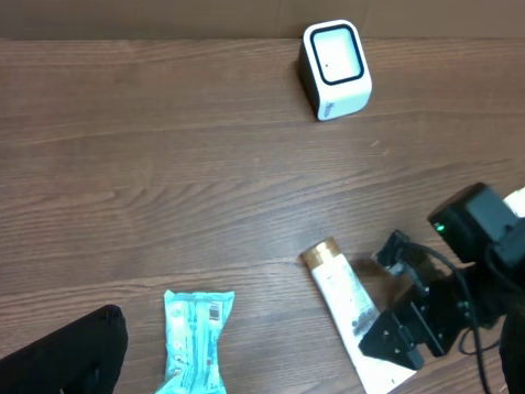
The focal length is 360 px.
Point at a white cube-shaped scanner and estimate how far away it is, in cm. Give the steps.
Pixel: (334, 72)
Endpoints: (319, 23), (346, 114)
Size in the image = sqrt((346 - 319)**2 + (114 - 23)**2) = 95 px
Real size ~ 13.9 cm
Depth = focal length * real size / size in the image = 360 * 13.9 / 95 = 52.7 cm
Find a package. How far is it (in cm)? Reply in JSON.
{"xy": [197, 312], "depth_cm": 43.9}
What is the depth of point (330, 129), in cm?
57.9
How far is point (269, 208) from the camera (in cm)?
52.1
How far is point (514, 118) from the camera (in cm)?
65.4
